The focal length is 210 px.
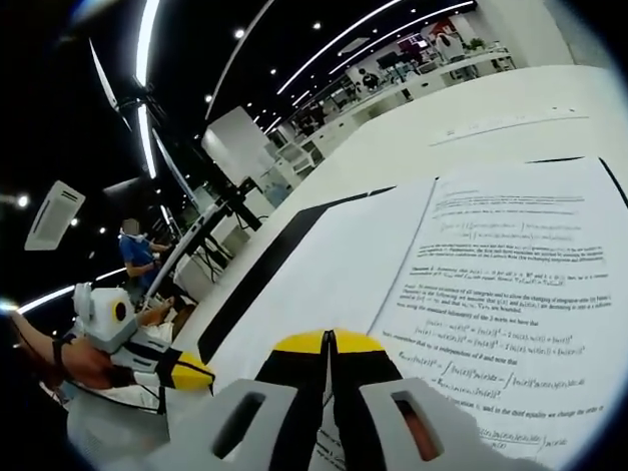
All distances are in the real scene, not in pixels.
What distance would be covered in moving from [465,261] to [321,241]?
0.181 meters

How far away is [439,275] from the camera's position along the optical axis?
11.4cm

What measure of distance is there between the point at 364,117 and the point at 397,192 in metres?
2.641

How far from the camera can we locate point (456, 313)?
0.288 feet

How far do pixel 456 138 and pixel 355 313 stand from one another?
285 mm

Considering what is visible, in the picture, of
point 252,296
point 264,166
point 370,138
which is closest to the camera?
point 252,296

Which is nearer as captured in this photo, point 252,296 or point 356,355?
point 356,355

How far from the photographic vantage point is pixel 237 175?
4331 millimetres

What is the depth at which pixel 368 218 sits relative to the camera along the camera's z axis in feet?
0.749

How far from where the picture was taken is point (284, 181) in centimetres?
392.7

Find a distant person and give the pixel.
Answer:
(137, 250)

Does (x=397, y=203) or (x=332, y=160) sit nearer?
(x=397, y=203)

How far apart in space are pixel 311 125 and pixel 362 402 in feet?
16.788

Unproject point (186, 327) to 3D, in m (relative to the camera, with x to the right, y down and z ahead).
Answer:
(-0.296, 0.208, 0.391)

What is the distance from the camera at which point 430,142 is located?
0.284 metres

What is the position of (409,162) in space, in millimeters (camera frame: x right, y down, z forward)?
(140, -108, 278)

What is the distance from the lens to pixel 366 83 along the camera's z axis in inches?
165.66

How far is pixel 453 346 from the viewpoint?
7.6cm
